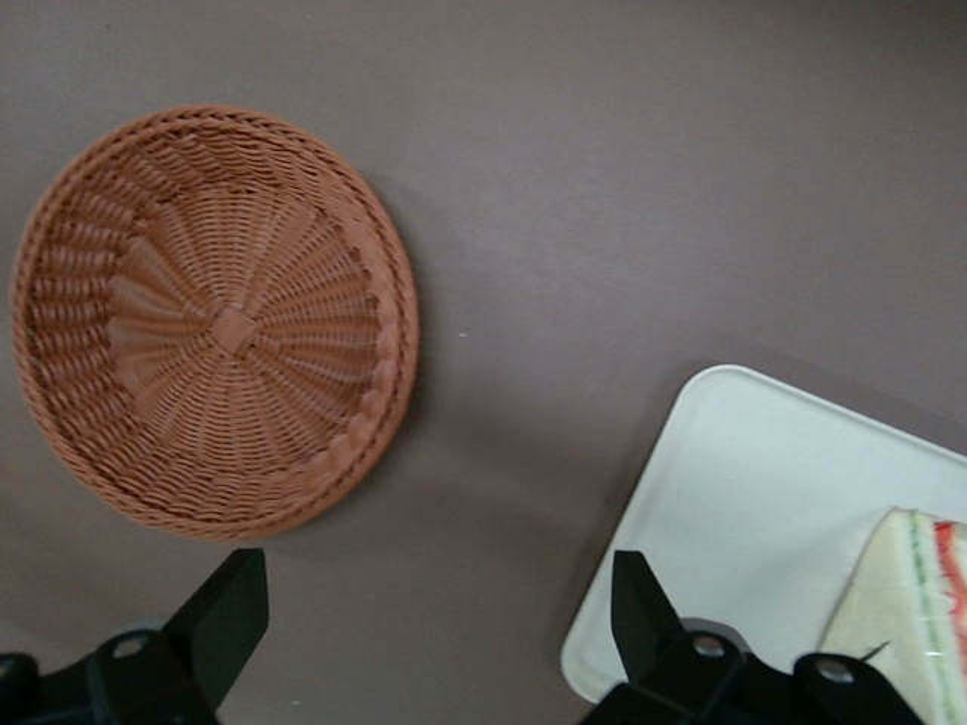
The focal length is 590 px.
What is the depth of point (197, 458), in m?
0.446
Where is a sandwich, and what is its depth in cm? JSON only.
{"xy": [905, 604], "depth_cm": 37.0}
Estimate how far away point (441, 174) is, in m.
0.416
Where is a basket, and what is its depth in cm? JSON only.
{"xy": [212, 317], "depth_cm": 43.4}
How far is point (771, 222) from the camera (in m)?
0.391
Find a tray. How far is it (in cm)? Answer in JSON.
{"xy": [757, 497], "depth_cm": 40.6}
